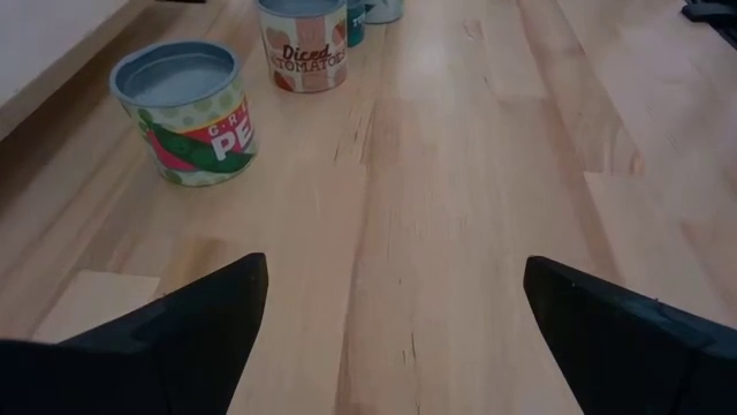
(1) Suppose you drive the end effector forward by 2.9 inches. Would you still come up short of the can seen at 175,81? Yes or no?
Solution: Yes
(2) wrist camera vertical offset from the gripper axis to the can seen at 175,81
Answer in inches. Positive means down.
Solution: -2.1
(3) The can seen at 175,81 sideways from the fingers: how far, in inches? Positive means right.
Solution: -4.7
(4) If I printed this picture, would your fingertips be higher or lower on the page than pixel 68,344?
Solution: Higher
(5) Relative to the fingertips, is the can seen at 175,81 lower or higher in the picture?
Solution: Higher
